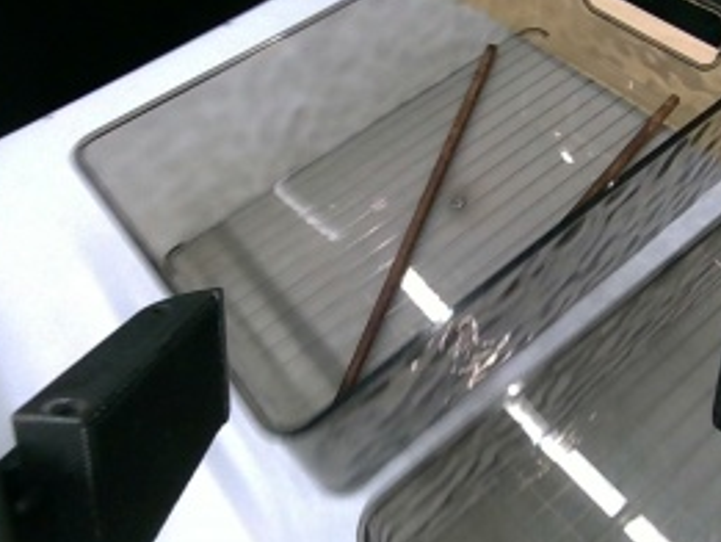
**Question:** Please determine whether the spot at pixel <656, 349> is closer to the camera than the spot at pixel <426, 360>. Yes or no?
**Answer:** no

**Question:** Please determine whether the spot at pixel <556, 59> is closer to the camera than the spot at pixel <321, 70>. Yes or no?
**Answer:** no

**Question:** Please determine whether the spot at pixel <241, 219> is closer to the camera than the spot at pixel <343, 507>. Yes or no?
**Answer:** no

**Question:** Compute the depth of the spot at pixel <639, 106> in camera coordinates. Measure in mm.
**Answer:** Maybe 309 mm.

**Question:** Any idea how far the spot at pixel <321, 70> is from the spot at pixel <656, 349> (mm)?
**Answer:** Roughly 196 mm in a straight line.

